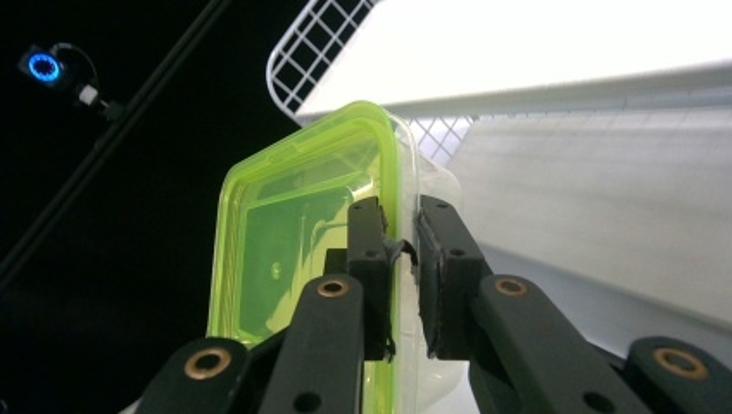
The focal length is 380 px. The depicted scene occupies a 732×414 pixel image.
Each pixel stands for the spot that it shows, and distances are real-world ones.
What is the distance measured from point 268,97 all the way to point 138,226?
0.541m

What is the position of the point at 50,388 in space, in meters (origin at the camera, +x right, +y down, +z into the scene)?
(-0.893, 0.520, 1.061)

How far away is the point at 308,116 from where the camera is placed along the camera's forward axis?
339mm

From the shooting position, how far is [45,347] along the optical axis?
1.032 m

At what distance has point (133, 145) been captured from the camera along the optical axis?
1026 mm

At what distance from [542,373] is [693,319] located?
0.252 m

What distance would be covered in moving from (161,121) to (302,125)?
0.867 metres

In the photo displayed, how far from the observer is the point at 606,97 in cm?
11.5

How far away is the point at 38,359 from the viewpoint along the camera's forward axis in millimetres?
1032

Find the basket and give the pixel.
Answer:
[320,43]

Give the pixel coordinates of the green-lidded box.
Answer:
(294, 242)

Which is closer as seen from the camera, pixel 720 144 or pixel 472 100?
pixel 472 100

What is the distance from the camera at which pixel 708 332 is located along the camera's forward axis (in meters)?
0.218

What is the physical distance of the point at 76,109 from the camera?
965 millimetres

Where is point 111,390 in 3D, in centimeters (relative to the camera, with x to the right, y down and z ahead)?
(-77.4, 56.2, 113.4)

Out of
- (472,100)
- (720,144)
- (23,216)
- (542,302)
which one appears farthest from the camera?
(23,216)

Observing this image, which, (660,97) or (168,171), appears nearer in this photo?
(660,97)

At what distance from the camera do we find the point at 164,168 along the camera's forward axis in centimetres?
107.8

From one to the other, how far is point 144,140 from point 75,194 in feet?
0.716
